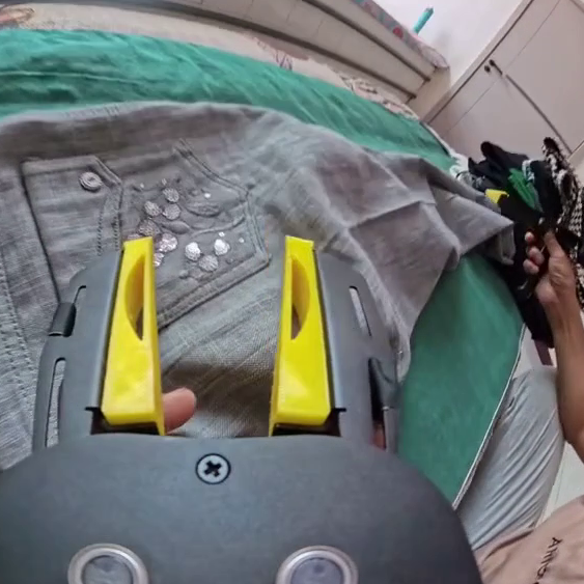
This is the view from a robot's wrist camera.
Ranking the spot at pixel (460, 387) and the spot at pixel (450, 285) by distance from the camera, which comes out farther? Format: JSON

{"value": "spot at pixel (450, 285)"}

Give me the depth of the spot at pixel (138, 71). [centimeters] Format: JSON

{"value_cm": 31.7}

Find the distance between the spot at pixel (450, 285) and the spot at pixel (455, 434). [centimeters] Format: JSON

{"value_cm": 26.8}

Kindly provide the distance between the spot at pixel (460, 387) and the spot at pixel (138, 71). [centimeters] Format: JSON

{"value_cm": 69.1}

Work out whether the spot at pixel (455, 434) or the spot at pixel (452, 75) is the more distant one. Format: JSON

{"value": "spot at pixel (452, 75)"}

